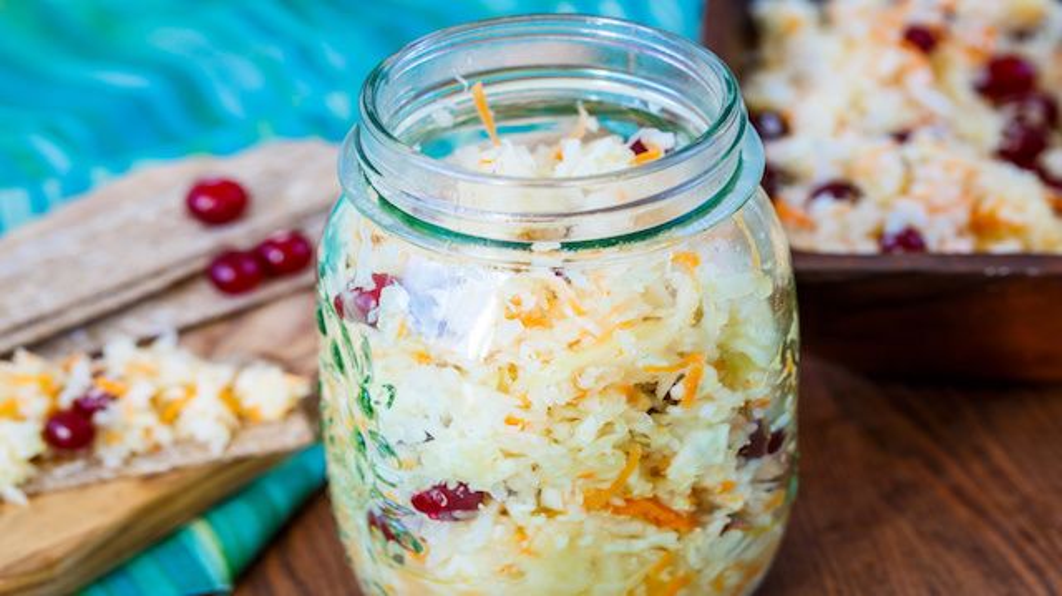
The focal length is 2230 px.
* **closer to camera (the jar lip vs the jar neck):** the jar lip
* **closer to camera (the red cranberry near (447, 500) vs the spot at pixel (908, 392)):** the red cranberry near (447, 500)
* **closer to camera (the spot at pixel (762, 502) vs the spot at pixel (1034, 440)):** the spot at pixel (762, 502)
